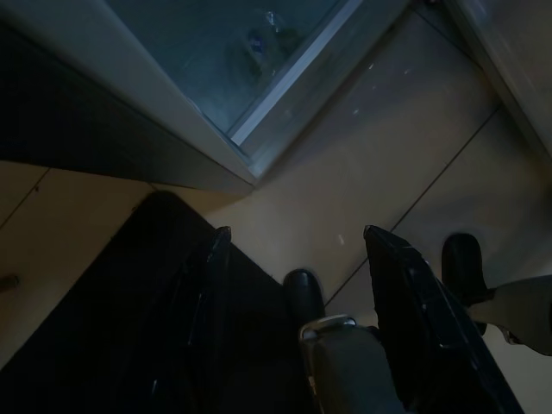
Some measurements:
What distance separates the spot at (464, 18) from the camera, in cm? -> Roughly 56.2 cm from the viewpoint.
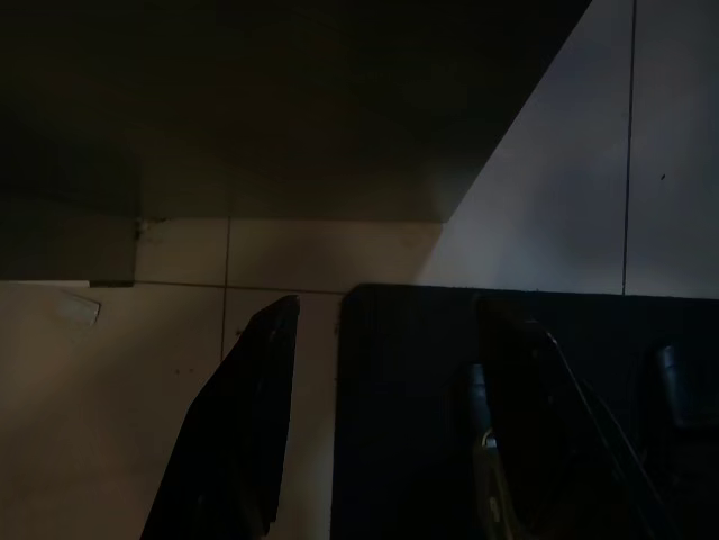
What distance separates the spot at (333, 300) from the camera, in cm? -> Roughly 66.2 cm from the viewpoint.
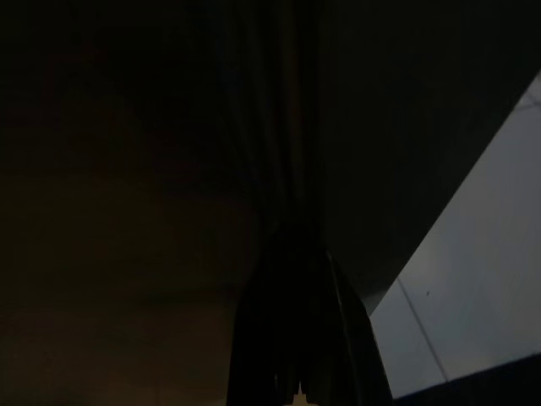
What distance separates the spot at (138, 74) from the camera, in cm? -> Roughly 8.0 cm from the viewpoint.
